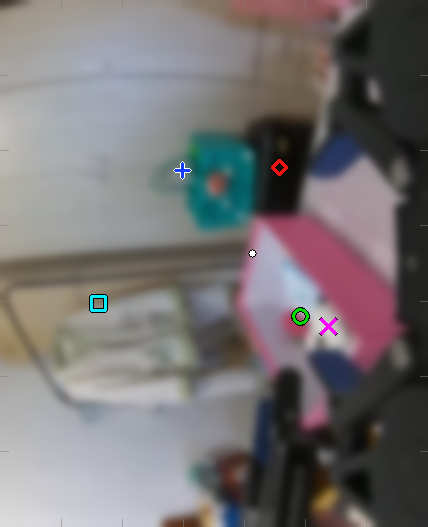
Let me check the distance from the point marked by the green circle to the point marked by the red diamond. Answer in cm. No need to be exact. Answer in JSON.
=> {"estimate_cm": 65}
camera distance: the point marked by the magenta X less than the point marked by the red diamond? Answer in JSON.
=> {"estimate": true}
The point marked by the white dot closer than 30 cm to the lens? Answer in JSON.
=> {"estimate": false}
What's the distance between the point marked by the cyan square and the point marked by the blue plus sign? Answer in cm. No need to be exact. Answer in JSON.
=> {"estimate_cm": 79}
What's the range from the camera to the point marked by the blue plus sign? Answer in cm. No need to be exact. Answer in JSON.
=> {"estimate_cm": 116}
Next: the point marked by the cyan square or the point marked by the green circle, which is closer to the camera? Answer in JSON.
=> {"estimate": "point marked by the green circle"}
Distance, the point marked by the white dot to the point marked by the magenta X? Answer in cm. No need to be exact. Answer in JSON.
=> {"estimate_cm": 20}
